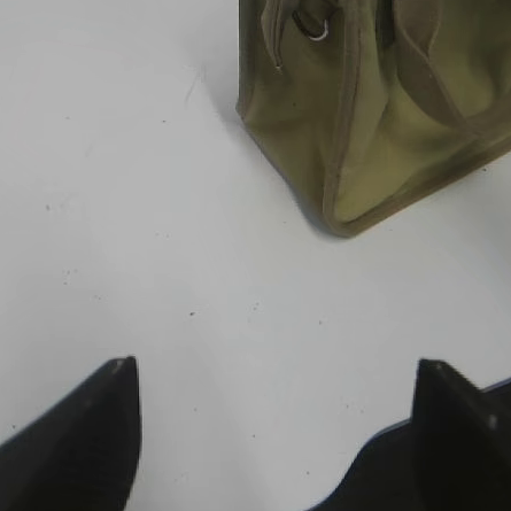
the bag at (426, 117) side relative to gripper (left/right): right
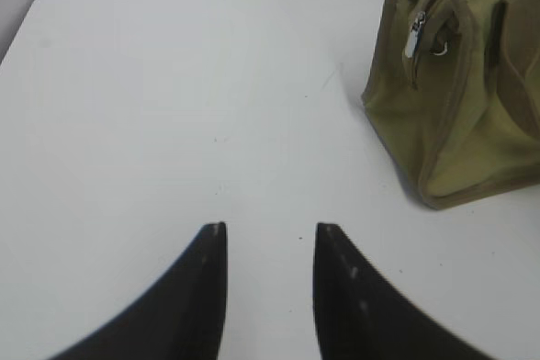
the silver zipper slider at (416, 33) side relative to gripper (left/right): right
